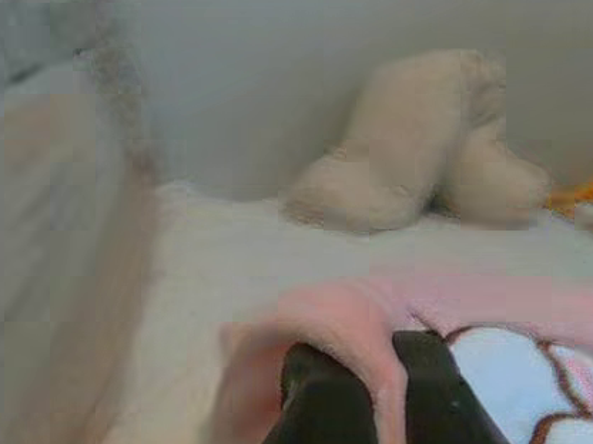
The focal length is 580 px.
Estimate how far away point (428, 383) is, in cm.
7.5
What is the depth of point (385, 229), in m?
0.97
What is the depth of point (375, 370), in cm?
7.7
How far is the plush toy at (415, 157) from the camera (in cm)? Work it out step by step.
Physical size ≈ 28.6 cm
Endpoints: (410, 57), (418, 217)
Apparent size = √((418 − 410)² + (217 − 57)²) = 160 px
Depth = focal length × physical size ÷ apparent size = 580 × 28.6 ÷ 160 = 103.7 cm
